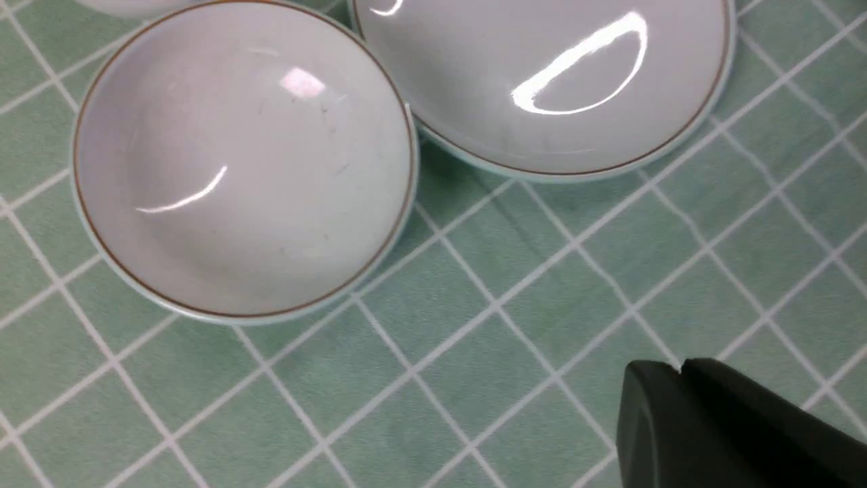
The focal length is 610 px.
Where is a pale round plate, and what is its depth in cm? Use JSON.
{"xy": [245, 148], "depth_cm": 27.3}
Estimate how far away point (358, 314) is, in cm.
26.9
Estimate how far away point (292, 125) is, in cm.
27.5
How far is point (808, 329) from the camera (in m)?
0.283
